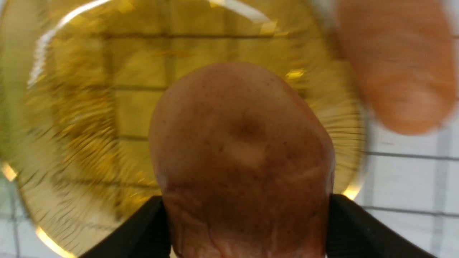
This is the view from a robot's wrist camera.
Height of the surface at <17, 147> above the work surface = 20 millimetres
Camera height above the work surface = 236 millimetres
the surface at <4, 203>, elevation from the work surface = 0 millimetres
